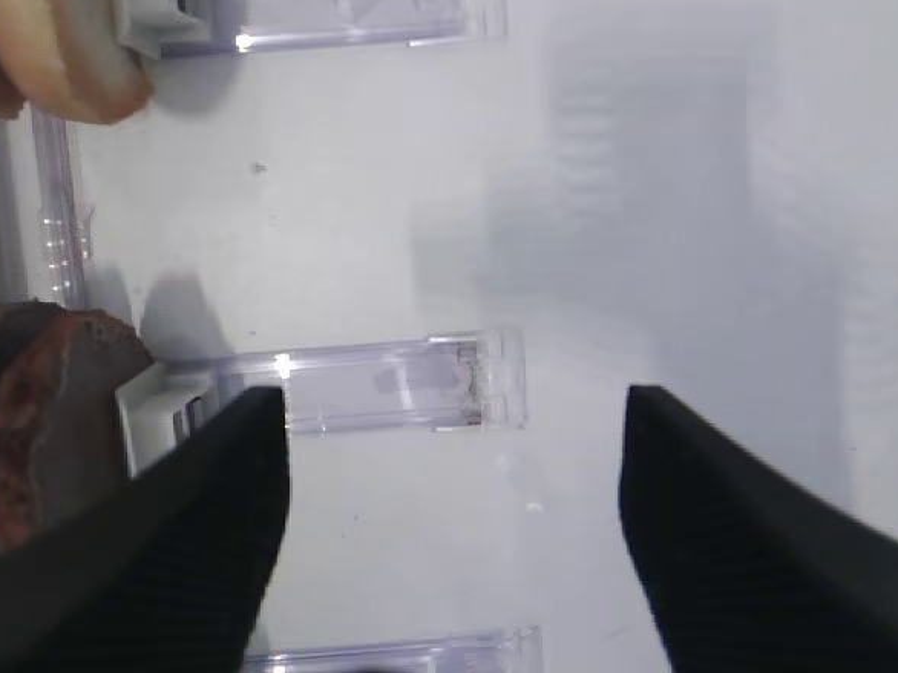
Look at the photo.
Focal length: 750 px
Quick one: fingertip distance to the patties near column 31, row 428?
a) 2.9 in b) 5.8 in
b
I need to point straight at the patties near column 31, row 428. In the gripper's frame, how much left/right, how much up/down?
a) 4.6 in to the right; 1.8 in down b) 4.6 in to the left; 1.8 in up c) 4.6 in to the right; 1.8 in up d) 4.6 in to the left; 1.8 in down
d
